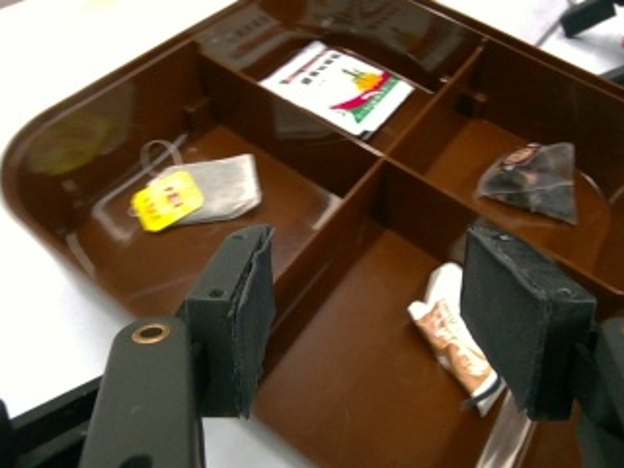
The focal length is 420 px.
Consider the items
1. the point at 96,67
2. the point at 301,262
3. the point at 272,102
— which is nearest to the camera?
the point at 301,262

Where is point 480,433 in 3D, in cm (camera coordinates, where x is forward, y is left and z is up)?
(18.3, -7.5, -8.9)

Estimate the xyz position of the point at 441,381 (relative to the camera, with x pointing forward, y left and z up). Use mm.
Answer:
(194, -61, -69)

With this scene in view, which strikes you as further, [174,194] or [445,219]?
[174,194]

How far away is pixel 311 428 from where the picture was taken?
18.2 cm

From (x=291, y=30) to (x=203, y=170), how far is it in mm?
130

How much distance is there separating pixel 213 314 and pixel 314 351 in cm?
13.6

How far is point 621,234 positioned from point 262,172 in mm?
204

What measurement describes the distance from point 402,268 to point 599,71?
269 millimetres

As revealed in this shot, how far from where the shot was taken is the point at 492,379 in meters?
0.18

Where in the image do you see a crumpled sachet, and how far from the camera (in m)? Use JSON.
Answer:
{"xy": [449, 342], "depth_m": 0.193}

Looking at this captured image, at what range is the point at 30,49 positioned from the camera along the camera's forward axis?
298 mm

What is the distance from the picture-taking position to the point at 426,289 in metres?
0.22

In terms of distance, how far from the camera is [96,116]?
0.21 meters

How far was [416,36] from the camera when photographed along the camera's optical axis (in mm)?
279

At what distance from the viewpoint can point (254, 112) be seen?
0.24 metres

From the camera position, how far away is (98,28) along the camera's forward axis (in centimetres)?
31.5
